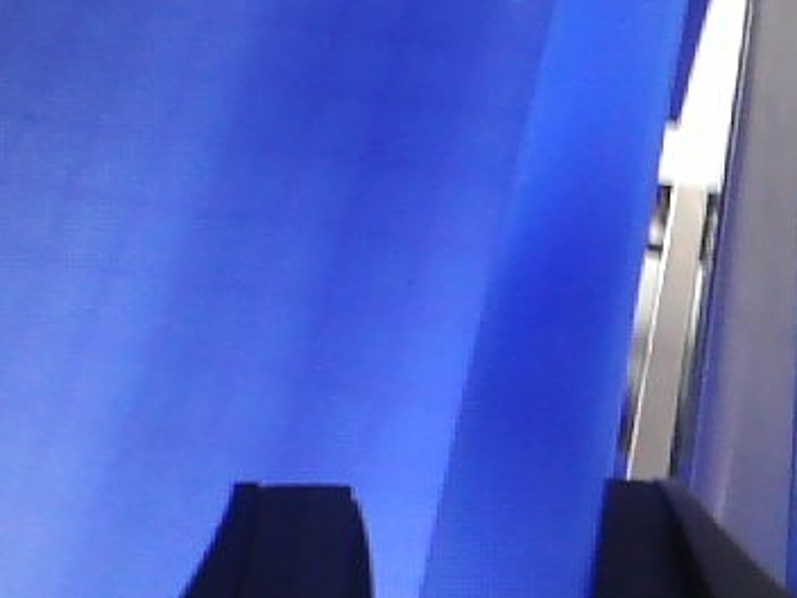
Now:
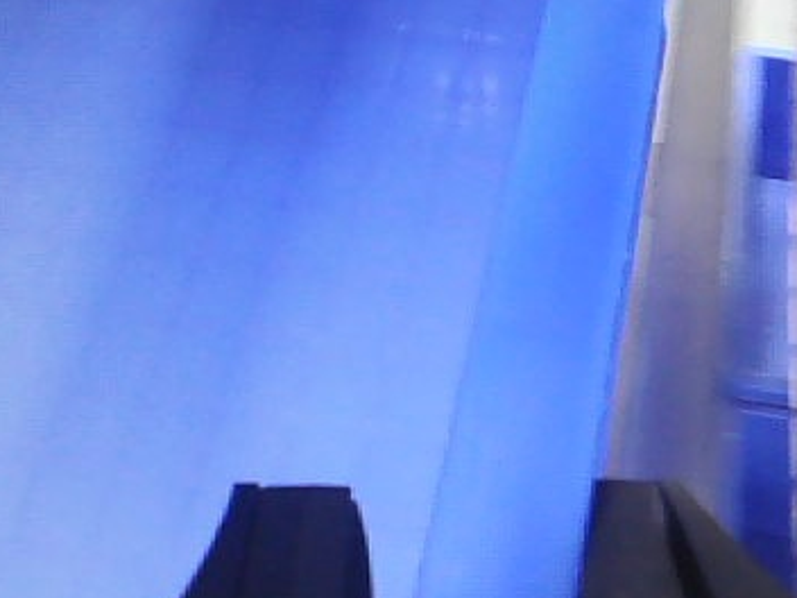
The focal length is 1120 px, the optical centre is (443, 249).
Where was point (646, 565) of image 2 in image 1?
on the gripper
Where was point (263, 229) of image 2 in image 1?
[306, 389]
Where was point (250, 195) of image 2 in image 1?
[292, 346]
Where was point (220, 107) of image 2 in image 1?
[263, 237]
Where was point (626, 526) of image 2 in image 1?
on the gripper
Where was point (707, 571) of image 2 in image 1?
on the gripper
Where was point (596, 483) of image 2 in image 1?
on the gripper
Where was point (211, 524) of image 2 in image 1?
out of view
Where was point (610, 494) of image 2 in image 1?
on the gripper
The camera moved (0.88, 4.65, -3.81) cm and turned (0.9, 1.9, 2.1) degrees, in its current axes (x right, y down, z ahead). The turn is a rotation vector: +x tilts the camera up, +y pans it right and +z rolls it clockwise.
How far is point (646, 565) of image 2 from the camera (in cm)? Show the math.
Same point in image 1: it moves with the camera, so can't triangulate
Estimated depth ~ 10.2 cm
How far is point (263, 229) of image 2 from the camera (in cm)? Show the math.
Same point in image 1: (306, 389)
Lens distortion: small
Corrected for the turn = (306, 389) rotated by (-0.9, -1.9, -2.1) degrees = (273, 413)
Shift in y = 413 - 229 = 184 px
Pixels from centre = 413 - 249 = 164 px
Depth = (focal length * move down - pixels from centre * move ahead) / shift = (1120 * 4.65 - 164 * (-3.81)) / 184 = (5208 - (-624.84)) / 184 = 5832.84 / 184 = 31.7 cm
